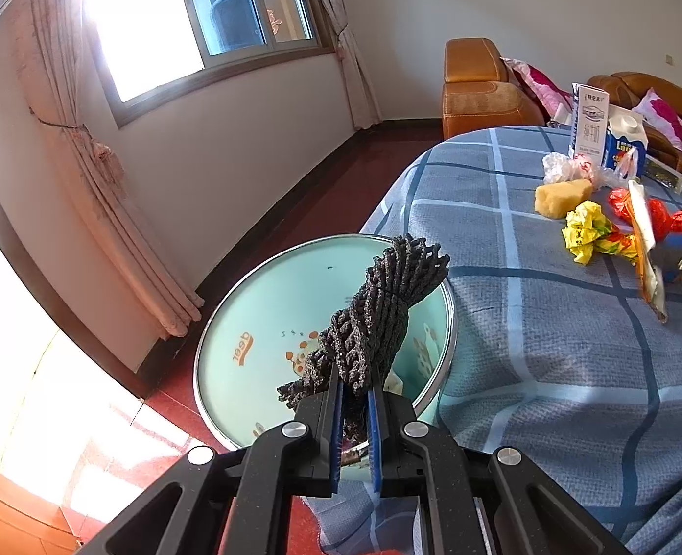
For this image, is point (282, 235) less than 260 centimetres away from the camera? Yes
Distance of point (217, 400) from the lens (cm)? 22.1
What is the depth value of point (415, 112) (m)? 2.381
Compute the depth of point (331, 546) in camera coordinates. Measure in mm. 276
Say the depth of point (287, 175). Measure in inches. 68.1
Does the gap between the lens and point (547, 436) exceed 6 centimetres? Yes
